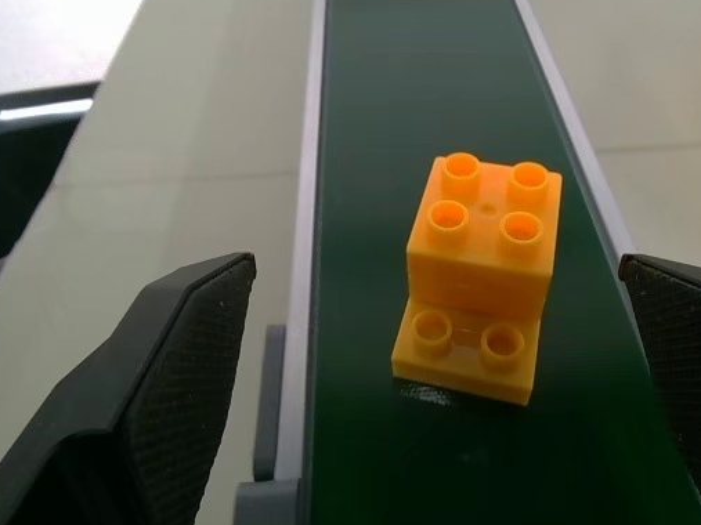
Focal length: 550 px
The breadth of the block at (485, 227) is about three centimetres.
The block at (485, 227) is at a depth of ten centimetres.
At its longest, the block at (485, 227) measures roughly five centimetres.
